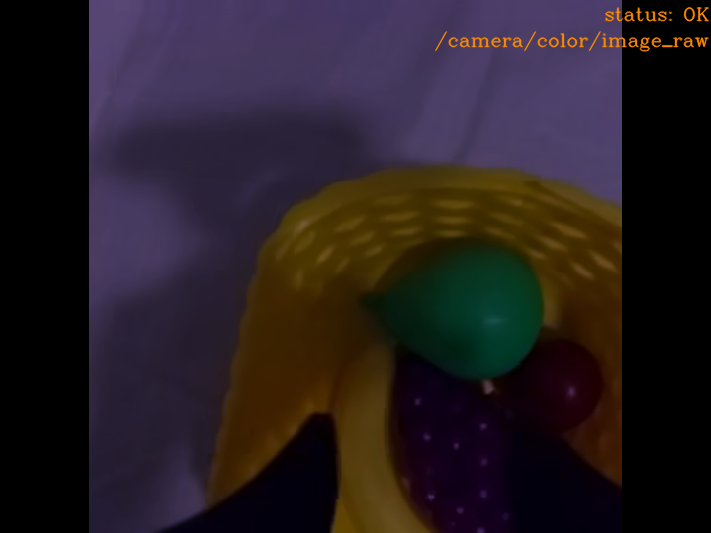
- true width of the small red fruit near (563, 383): 4.7 cm
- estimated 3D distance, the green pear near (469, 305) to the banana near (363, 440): 9.5 cm
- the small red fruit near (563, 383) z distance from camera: 27.3 cm
